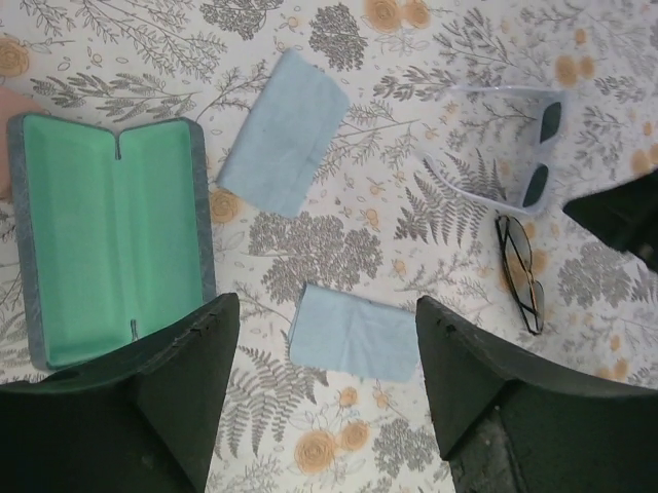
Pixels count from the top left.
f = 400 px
Query: Please estimate the real-world length of the light blue cloth seen at x=289, y=128, taking its longest visible dimension. Report lengths in mm. Roughly is fine.
Result: 139
Query: Would you mind estimating how wide the light blue cloth seen at x=289, y=128 is (mm)? Roughly is fine.
Result: 74
Query: Is it the light blue cloth seen at x=289, y=128 or the green case that's farther from the camera?
Result: light blue cloth
Query: dist the light blue cloth seen at x=289, y=128 to the green case seen at x=113, y=213 (mm)? Roughly is fine.
Result: 159
